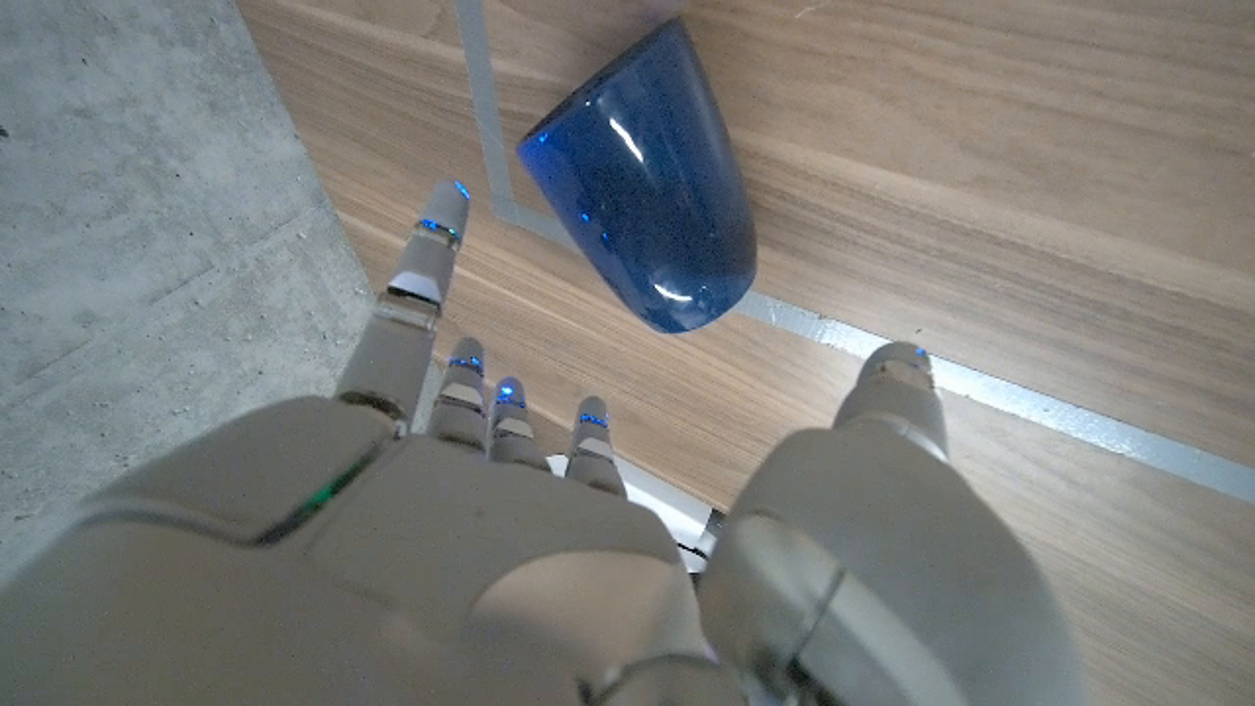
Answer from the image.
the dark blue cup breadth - 8 centimeters
